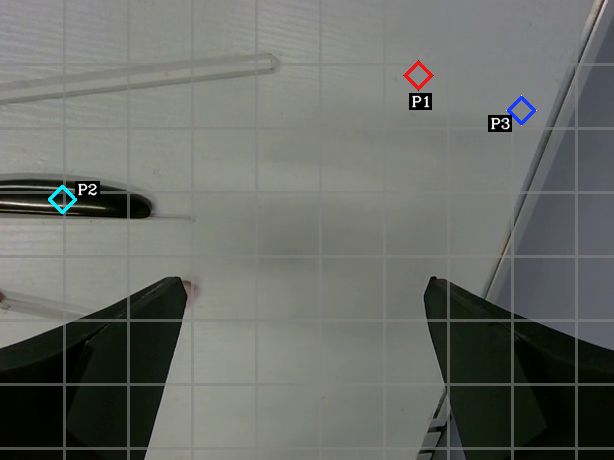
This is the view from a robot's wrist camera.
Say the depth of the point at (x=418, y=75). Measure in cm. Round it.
21 centimeters
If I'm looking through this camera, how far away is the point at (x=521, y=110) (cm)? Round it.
23 centimeters
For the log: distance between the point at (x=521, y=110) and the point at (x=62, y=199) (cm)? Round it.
25 centimeters
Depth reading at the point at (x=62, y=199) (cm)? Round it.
19 centimeters
